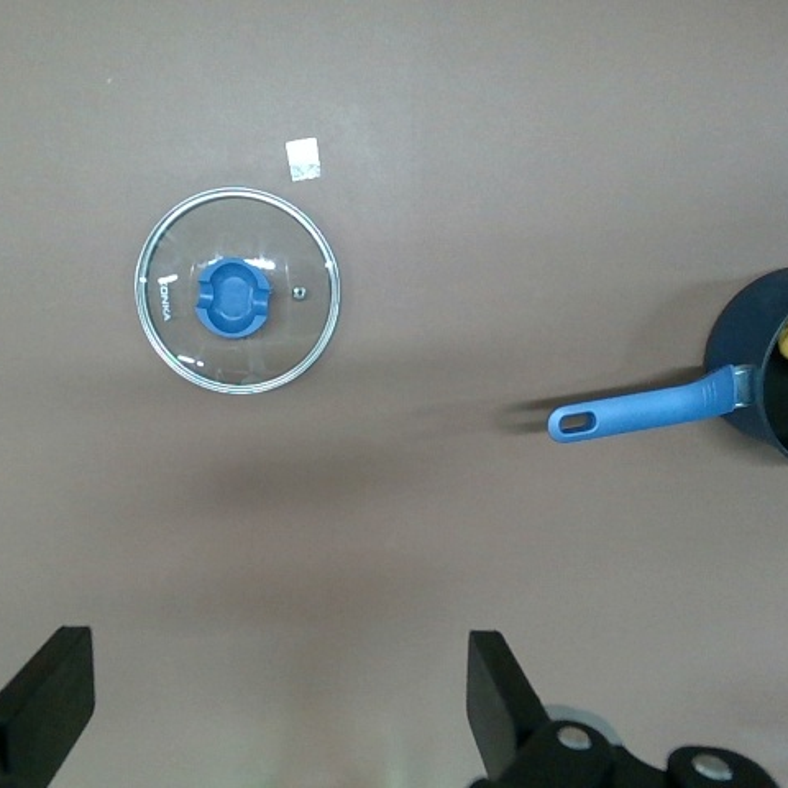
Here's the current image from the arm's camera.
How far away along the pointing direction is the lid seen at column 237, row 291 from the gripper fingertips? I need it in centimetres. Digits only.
34.5

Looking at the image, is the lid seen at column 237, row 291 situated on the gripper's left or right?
left

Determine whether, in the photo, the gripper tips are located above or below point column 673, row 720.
above

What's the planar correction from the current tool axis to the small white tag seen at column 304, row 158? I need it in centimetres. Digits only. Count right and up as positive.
[-0.6, 22.6]

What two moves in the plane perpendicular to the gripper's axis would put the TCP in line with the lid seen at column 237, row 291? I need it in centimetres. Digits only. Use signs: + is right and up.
[-5.8, 11.8]

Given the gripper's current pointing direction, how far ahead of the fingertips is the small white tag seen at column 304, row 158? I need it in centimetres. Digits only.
36.8

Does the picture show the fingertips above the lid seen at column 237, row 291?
no

